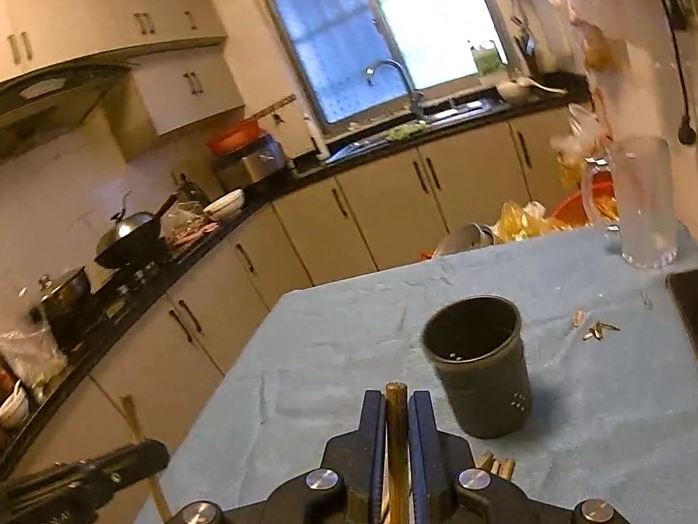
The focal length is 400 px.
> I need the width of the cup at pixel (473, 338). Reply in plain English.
That'd be about 0.070 m.
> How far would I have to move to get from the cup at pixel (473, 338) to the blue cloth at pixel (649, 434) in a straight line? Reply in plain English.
About 0.175 m apart.
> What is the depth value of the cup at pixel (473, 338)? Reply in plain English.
Around 0.338 m.
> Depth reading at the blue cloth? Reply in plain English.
Looks like 0.258 m.
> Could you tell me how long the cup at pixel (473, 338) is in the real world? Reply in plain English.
About 0.123 m, I think.
